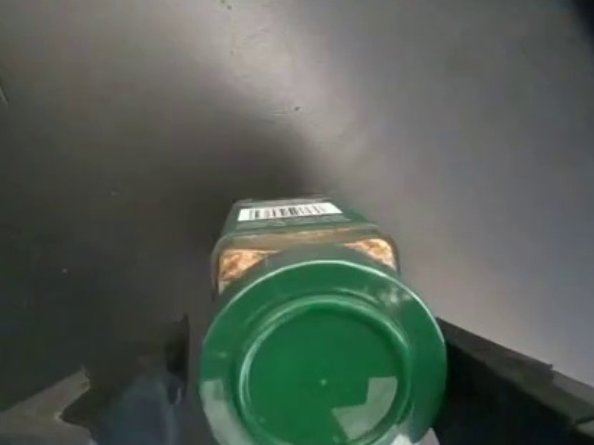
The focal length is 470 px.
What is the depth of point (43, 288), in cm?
19.4
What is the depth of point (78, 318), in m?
0.198
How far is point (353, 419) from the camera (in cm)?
8.2
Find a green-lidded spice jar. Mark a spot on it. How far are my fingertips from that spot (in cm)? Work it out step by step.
Where the fingertips would meet: at (304, 331), depth ≈ 10.9 cm
Green-lidded spice jar: at (323, 367), depth ≈ 8.0 cm
Forward = object depth - fingertip depth = 8.0 - 10.9 = -2.9 cm
Right of the fingertips ≈ 0.1 cm
Down from the fingertips ≈ 0.1 cm
Straight-line distance = √(forward² + right² + down²) = √((-2.9)² + 0.1² + 0.1²) = 2.9 cm
